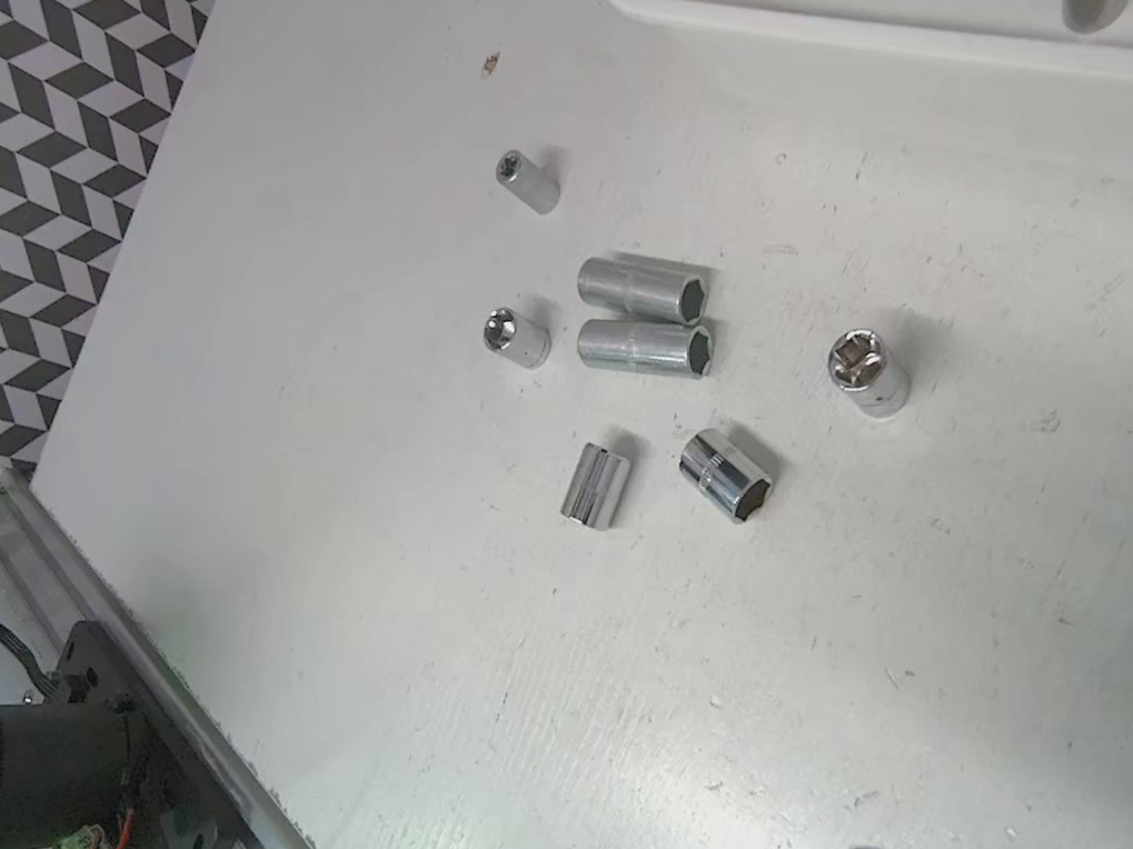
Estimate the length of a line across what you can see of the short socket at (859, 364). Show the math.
True size ~ 2.4 cm
Endpoints: (839, 337), (895, 412)
Apparent size = sqrt((895 - 839)**2 + (412 - 337)**2) = 94 px
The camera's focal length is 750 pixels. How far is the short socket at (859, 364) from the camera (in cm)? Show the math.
Depth = focal length * true size / apparent size = 750 * 2.4 / 94 = 19.1 cm
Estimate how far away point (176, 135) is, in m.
0.505
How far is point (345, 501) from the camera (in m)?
0.327
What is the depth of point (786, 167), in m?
0.242
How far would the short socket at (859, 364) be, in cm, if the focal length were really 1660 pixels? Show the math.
Depth = focal length * true size / apparent size = 1660 * 2.4 / 94 = 42.4 cm
